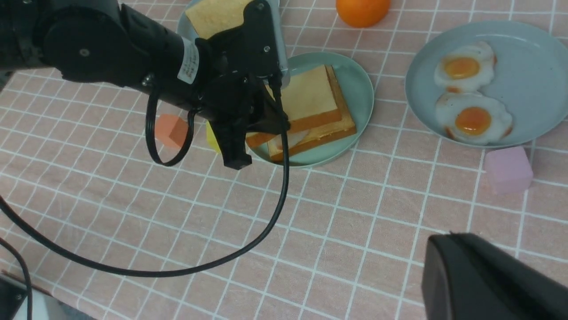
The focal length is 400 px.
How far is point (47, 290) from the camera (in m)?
0.550
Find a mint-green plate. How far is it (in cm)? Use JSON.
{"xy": [356, 85], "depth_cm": 54.8}
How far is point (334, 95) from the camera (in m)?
0.512
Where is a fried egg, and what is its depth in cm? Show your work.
Pixel: (464, 72)
Opposite edges: (437, 84), (494, 55)
Size in pixels = √((494 − 437)² + (84 − 55)²) = 64 px
Physical size ≈ 7.6 cm
Distance from the camera = focal length × physical size / size in pixels = 400 × 7.6 / 64 = 47.5 cm
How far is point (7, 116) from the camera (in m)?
0.772
